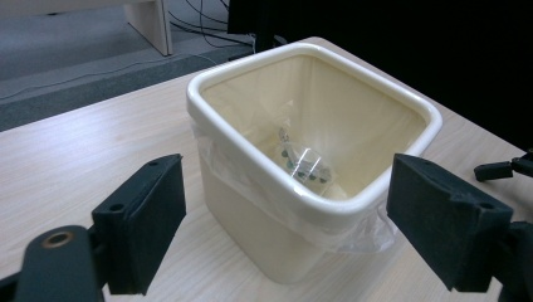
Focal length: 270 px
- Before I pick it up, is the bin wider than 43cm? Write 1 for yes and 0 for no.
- 0
